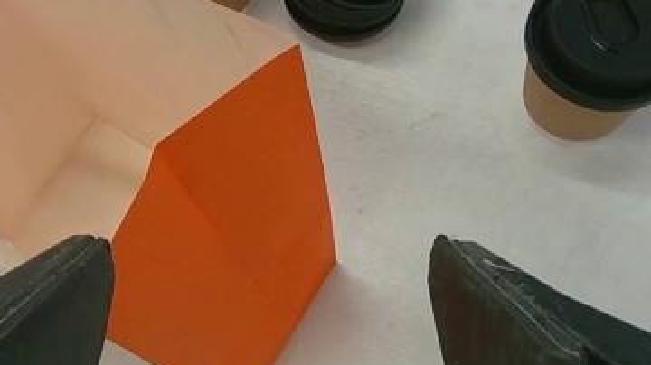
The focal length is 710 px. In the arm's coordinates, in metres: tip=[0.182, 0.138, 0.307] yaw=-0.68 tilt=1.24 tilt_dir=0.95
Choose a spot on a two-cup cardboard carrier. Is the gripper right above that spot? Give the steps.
Two-cup cardboard carrier: at (44, 93)
Going straight down, the gripper lands at: (336, 338)
Gap right in the image: about -0.172 m
Gap up in the image: about 0.140 m
Image right, in the arm's axes = (cos(yaw), sin(yaw)) = (cos(-0.68), sin(-0.68)) = (0.778, -0.629)
Image up, in the arm's axes = (-sin(yaw), cos(yaw)) = (0.629, 0.778)
Move = gap right * image right + gap up * image up = -0.172 * (0.778, -0.629) + 0.140 * (0.629, 0.778) = (-0.046, 0.217) m
New position = tip + move = (0.182, 0.138) + (-0.046, 0.217) = (0.136, 0.355) m
Distance to move = sqrt((-0.046)^2 + 0.217^2) = 0.222 m
Lined up (within 0.02 m)? 0.222 >= 0.02, so no
